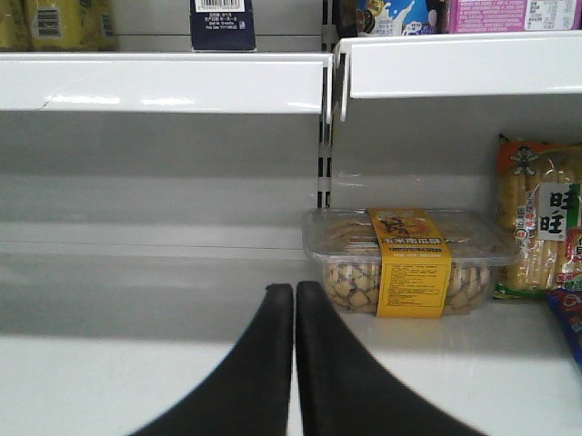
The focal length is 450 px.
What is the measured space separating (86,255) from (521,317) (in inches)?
23.58

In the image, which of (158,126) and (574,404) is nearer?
(574,404)

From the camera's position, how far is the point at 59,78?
253 mm

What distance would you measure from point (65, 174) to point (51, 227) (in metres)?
0.090

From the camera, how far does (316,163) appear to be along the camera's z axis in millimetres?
614

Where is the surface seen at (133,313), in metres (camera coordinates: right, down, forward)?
(-0.190, 0.135, 0.539)

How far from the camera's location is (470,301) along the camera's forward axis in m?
0.508

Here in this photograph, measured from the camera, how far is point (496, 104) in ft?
1.867

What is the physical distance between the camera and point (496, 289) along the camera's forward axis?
55.1 cm

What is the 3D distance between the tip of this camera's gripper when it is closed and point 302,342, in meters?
0.021

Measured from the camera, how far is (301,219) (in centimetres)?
64.2

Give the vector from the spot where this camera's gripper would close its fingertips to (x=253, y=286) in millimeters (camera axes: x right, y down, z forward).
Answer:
(-52, 83, 475)

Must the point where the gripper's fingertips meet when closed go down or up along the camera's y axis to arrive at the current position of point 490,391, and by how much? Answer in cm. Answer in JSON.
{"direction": "down", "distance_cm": 14.2}

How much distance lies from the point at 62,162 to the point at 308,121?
354mm

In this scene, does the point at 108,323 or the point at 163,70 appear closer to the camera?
the point at 163,70

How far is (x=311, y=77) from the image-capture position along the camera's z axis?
24.3 centimetres

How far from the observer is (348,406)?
0.065 meters

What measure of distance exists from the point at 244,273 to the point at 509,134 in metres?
0.396

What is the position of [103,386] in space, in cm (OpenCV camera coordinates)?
(-17.8, 17.5, 42.6)

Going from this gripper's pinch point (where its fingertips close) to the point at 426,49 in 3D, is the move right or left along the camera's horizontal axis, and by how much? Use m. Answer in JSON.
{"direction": "right", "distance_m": 0.068}

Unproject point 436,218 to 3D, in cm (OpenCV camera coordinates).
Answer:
(18.4, 2.2, 57.7)

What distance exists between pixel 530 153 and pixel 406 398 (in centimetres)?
55.8

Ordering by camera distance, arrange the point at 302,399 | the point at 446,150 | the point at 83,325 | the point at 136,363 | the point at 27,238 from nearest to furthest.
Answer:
the point at 302,399 → the point at 136,363 → the point at 83,325 → the point at 446,150 → the point at 27,238

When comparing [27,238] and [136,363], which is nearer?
[136,363]

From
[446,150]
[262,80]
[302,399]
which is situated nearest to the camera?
[302,399]

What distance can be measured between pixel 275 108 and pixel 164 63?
0.218 feet

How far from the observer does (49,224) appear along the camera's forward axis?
2.210 ft
